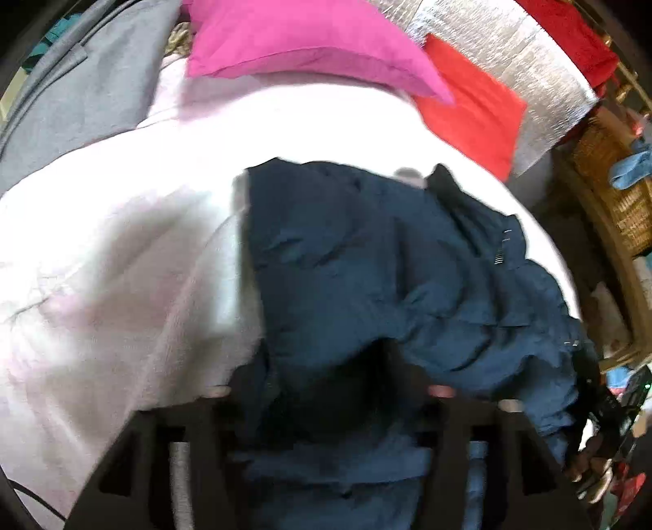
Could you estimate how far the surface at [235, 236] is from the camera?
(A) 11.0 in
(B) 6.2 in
(B) 6.2 in
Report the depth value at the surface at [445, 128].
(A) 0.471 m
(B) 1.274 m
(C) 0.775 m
(A) 0.471 m
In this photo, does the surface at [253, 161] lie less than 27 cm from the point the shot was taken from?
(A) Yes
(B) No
(A) Yes
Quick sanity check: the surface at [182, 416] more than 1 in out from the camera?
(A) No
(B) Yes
(B) Yes
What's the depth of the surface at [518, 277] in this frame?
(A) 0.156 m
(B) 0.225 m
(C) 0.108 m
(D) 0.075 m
(B) 0.225 m
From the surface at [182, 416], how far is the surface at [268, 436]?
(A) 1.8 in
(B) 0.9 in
(A) 1.8 in
